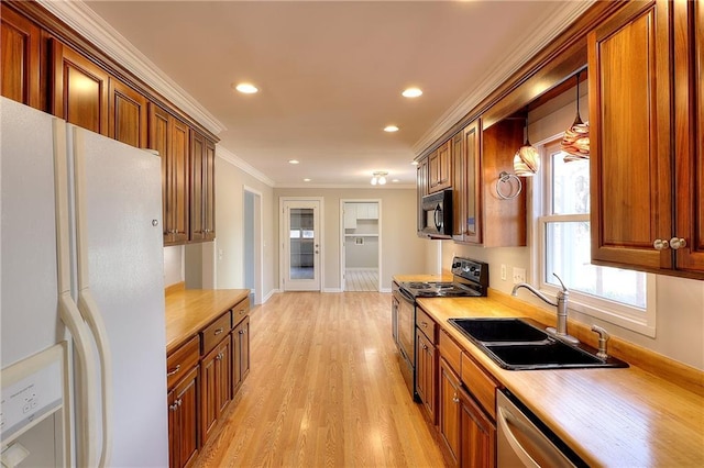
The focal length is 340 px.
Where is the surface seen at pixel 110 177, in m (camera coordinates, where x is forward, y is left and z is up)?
(1.10, 0.77, 0.18)

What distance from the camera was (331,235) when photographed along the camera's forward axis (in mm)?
7656

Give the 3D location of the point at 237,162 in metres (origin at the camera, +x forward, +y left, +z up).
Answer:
(4.79, 1.61, 1.01)

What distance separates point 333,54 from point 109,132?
1.24 meters

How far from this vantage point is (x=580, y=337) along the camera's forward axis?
1806 millimetres

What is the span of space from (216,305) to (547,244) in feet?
7.85

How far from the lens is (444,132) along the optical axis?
3.12m

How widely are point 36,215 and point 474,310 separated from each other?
7.67 ft

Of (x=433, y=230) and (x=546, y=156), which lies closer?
(x=546, y=156)

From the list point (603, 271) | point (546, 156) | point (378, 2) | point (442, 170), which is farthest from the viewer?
point (442, 170)

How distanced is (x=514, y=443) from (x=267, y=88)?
2.34m

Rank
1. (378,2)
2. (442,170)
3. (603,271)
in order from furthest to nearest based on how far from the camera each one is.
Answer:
(442,170) > (603,271) > (378,2)

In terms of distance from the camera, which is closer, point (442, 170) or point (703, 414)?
point (703, 414)

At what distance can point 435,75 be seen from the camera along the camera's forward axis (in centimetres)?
214

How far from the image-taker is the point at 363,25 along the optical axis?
5.24ft

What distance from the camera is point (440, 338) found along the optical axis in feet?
7.18

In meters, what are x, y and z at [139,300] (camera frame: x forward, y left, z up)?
(1.24, 0.77, -0.24)

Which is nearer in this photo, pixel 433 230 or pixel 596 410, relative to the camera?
pixel 596 410

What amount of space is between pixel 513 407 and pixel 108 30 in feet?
7.94

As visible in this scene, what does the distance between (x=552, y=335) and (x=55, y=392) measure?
2075mm

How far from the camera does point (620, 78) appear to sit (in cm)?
118

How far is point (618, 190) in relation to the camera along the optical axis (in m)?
1.19

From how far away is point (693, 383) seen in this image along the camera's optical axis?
1256 mm
